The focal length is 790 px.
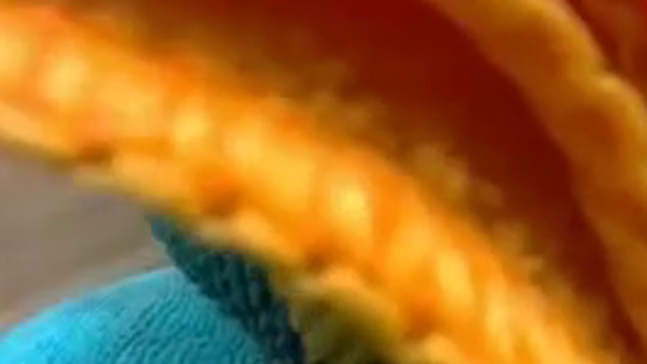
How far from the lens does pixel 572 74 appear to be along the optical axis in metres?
0.056

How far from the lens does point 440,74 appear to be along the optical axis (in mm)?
59

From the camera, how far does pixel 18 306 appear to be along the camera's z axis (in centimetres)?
19.8

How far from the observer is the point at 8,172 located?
197mm

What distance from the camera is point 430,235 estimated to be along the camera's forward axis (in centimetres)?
5.6

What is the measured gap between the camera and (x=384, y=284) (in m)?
0.054
